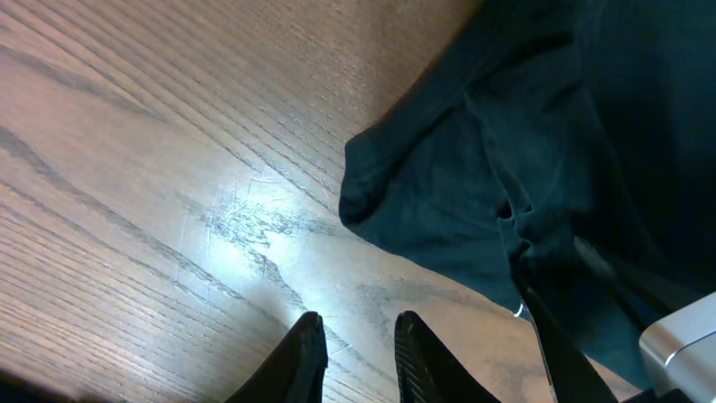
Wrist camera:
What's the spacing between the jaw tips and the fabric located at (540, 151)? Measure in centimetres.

15.9 centimetres.

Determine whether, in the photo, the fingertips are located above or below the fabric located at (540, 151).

Below.

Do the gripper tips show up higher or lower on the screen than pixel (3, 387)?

Higher.

